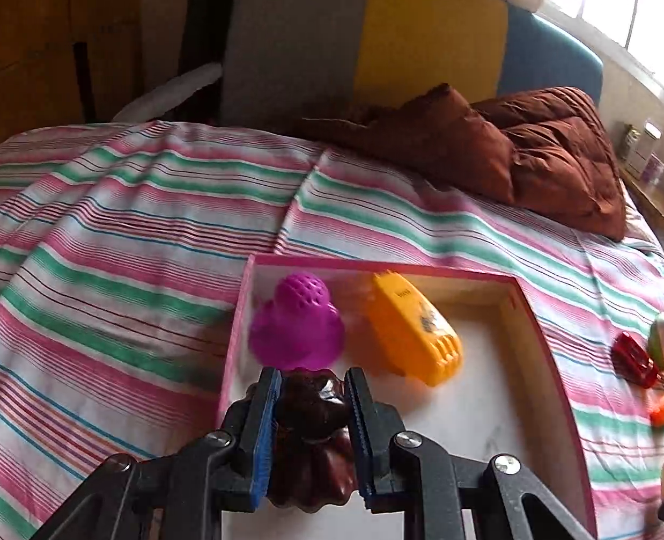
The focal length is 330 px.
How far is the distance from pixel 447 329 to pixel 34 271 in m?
0.30

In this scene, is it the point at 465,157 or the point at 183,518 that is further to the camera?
the point at 465,157

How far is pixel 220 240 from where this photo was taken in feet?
0.80

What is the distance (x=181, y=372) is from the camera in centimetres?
16.6

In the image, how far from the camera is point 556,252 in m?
0.32

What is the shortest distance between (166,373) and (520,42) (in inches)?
40.34

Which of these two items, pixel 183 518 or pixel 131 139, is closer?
pixel 183 518

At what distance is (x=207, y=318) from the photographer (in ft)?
0.64

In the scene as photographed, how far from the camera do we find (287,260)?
0.639ft

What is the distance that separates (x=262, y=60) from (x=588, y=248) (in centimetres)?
86.5

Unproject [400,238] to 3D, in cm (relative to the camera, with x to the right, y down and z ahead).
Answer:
(5.8, -2.7, 27.5)

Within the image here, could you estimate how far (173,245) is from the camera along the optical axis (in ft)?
0.77

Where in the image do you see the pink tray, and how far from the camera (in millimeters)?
(550, 371), 165 millimeters

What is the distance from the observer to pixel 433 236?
0.973 feet

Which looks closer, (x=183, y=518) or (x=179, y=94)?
(x=183, y=518)

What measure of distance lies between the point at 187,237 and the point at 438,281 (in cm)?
19.0

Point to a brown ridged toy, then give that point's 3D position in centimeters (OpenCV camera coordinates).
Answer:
[314,445], at (-0.6, 6.3, 10.7)

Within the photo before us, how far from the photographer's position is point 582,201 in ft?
1.12

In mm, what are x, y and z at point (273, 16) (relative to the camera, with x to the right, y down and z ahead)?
(-143, -689, 691)
